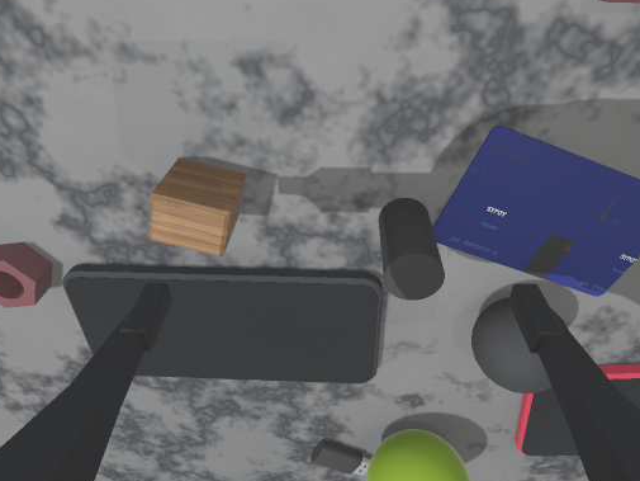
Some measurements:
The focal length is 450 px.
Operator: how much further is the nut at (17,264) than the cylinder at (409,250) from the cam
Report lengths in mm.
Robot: Approximately 46mm.
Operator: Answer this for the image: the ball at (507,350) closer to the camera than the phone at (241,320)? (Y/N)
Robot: Y.
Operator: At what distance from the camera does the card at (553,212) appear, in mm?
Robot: Approximately 176mm.
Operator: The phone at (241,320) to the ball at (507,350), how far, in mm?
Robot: Approximately 116mm.
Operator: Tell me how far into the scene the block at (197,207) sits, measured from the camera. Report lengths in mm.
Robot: Approximately 150mm.
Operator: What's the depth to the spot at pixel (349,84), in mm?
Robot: Approximately 153mm.
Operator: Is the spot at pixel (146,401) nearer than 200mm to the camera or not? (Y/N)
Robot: N.
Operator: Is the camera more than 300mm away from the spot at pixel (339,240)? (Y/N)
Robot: N.
